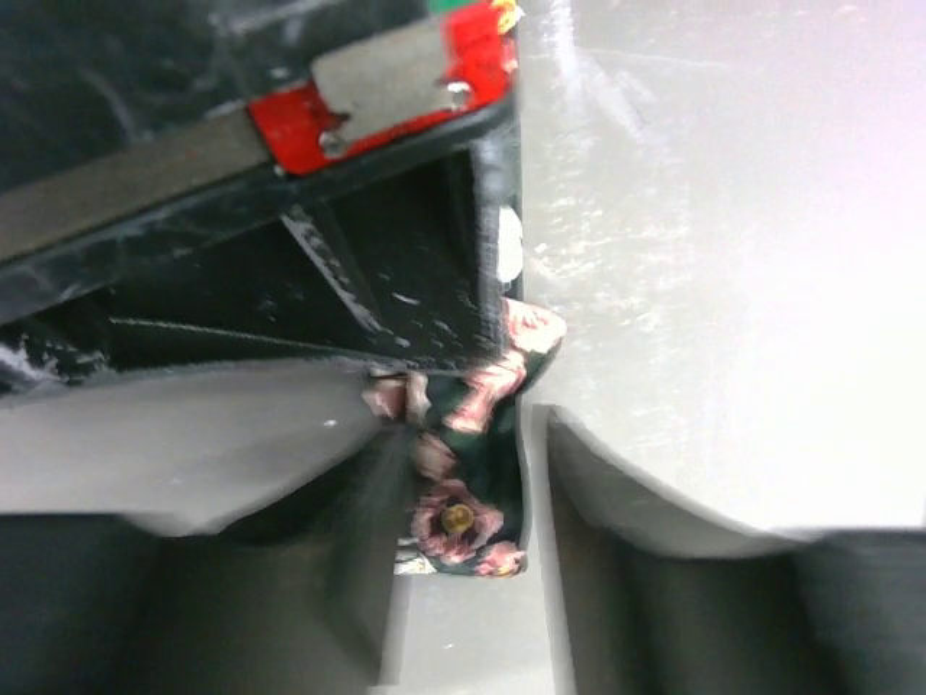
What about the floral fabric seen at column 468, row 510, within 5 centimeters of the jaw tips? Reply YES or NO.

YES

